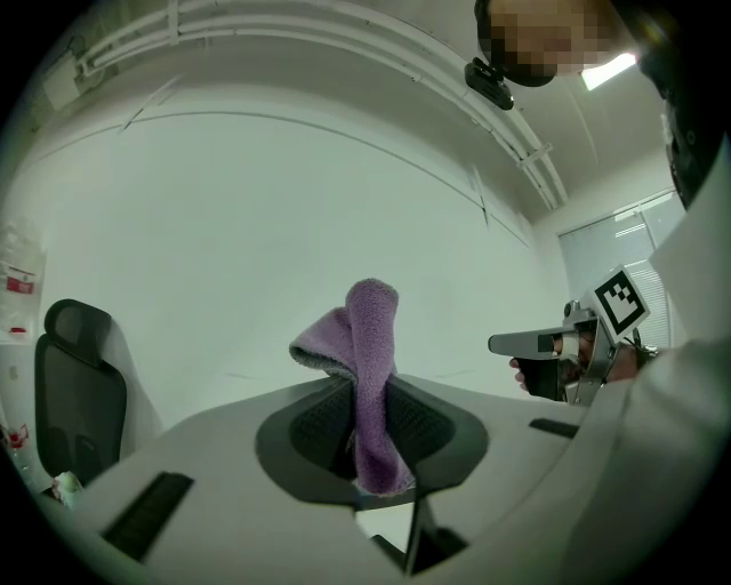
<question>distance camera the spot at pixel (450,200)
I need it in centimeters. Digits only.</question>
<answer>92.3</answer>
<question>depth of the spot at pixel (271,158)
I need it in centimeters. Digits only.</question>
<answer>53.5</answer>
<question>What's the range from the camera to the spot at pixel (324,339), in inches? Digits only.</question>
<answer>4.3</answer>
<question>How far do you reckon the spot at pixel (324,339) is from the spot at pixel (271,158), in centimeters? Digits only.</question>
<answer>79.7</answer>
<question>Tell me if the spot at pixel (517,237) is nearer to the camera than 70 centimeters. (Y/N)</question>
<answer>N</answer>
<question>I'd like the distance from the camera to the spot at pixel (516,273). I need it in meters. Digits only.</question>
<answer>1.151</answer>
